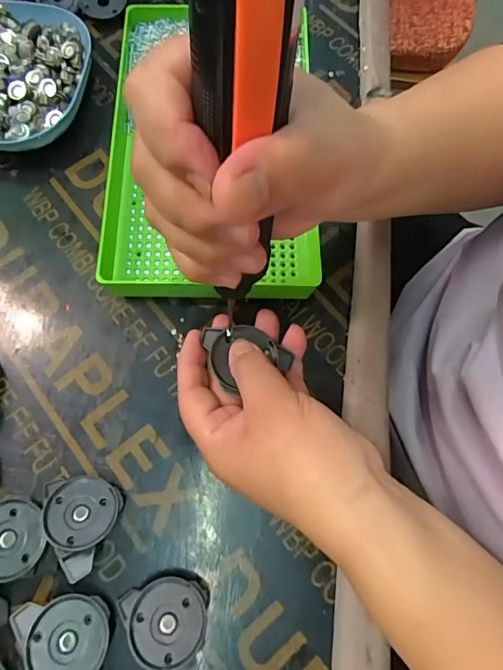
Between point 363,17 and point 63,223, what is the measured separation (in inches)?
12.49

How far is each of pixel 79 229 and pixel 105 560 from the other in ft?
0.749

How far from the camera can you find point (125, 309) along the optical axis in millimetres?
321

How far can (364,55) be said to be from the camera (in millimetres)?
373

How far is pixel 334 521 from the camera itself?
0.723 feet

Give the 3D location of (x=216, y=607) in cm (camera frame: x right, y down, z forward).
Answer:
(-2.2, 16.0, 28.2)

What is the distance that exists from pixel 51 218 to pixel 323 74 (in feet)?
0.857

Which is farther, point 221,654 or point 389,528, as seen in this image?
point 221,654

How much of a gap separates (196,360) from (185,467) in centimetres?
7.0

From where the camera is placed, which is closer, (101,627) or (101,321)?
(101,627)

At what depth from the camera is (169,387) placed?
31.1 centimetres

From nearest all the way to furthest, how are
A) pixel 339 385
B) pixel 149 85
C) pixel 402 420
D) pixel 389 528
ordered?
1. pixel 149 85
2. pixel 389 528
3. pixel 339 385
4. pixel 402 420

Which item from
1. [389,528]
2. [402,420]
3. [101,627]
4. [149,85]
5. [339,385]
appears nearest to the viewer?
[149,85]

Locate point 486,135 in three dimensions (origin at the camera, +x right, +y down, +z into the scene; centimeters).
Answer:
(13.3, -11.5, 25.6)

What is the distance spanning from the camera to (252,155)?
0.126 metres

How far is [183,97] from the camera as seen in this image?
5.55 inches

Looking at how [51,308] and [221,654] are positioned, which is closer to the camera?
[221,654]

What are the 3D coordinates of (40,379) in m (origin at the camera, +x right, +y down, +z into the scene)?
(-0.147, 0.030, 0.307)

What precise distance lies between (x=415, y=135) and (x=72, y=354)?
0.252 metres

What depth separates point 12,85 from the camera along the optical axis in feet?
1.104

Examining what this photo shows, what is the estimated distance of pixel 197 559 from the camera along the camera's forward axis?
0.940 feet

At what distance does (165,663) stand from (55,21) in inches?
18.42

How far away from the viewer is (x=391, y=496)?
9.08 inches
